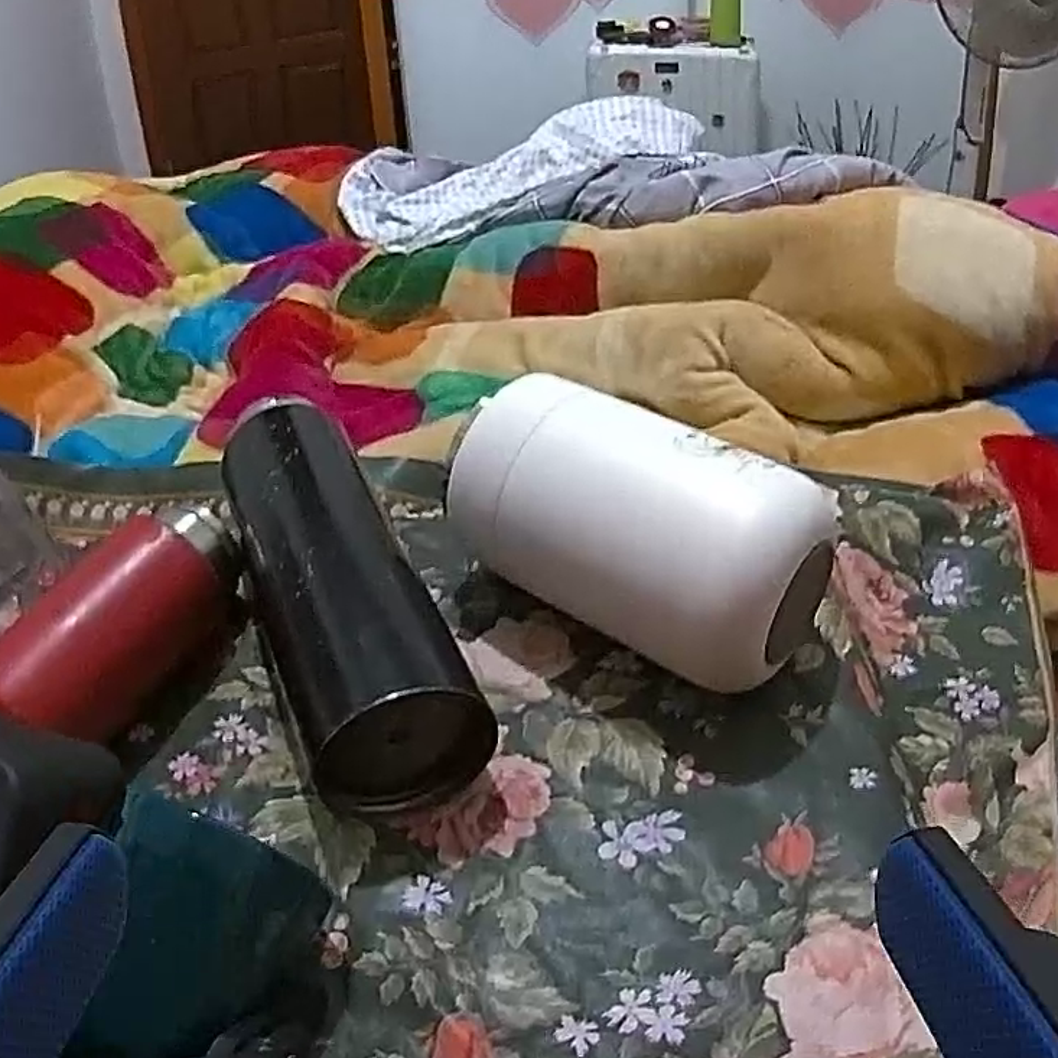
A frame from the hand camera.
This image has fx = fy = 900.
farther from viewpoint the white flask at (x=677, y=541) vs the patchwork quilt at (x=91, y=321) = patchwork quilt
the white flask at (x=677, y=541) estimated length (cm) = 14.2
the white flask at (x=677, y=541) width (real) (cm) = 7.8
